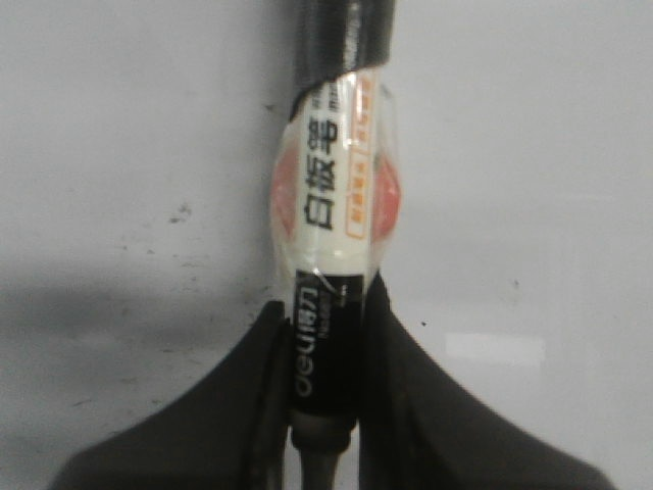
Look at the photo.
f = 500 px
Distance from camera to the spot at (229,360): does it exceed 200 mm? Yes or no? No.
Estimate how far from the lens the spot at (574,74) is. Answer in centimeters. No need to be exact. About 13 cm from the camera.
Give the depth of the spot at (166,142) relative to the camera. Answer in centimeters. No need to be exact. Close to 14 cm.
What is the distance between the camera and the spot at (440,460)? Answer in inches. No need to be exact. It's roughly 2 in from the lens.
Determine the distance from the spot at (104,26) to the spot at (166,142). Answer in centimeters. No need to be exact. It's about 3 cm.
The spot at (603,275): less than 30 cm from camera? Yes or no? Yes.
